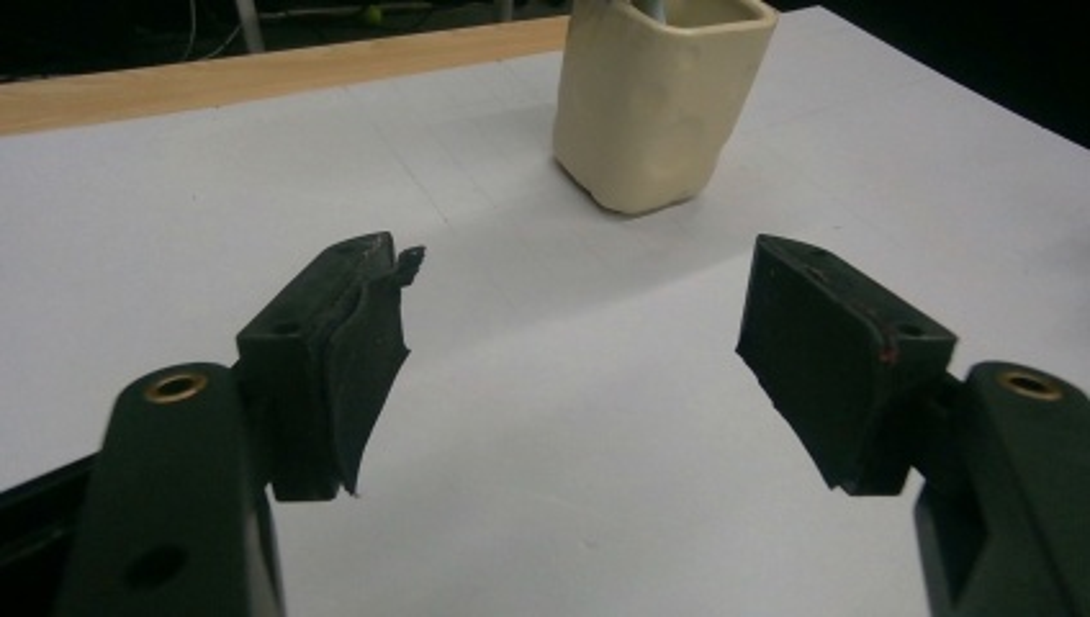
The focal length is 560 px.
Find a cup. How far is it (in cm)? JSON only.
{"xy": [661, 98], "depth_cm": 26.0}
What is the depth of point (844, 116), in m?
0.445
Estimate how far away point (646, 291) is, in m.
0.287
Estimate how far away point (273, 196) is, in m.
0.294
